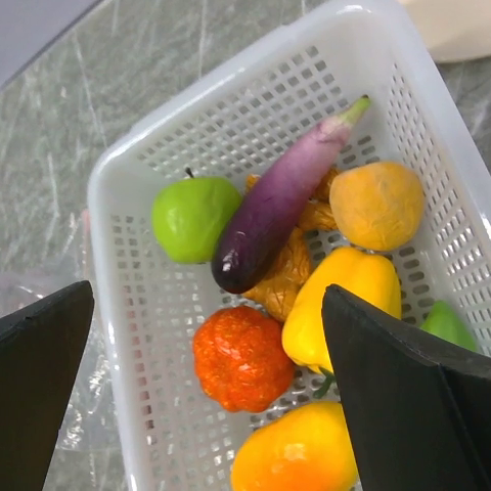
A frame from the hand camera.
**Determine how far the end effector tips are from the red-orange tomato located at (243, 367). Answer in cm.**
About 15.4cm straight-line.

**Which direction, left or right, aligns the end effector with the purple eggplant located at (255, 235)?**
It's right for the purple eggplant located at (255, 235).

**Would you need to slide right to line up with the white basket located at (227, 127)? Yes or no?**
Yes

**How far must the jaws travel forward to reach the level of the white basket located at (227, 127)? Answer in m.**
It's 0.192m.

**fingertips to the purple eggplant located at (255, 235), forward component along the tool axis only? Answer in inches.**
Estimated 4.2in.

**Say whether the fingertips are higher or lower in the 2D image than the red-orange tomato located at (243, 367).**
In the 2D image, the fingertips appear higher than the red-orange tomato located at (243, 367).

